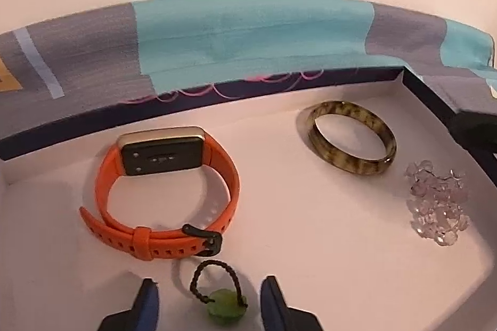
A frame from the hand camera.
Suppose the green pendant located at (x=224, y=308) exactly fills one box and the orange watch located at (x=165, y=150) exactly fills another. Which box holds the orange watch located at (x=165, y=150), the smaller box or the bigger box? the bigger box
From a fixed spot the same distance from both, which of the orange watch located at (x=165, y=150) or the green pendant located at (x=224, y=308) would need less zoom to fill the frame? the orange watch
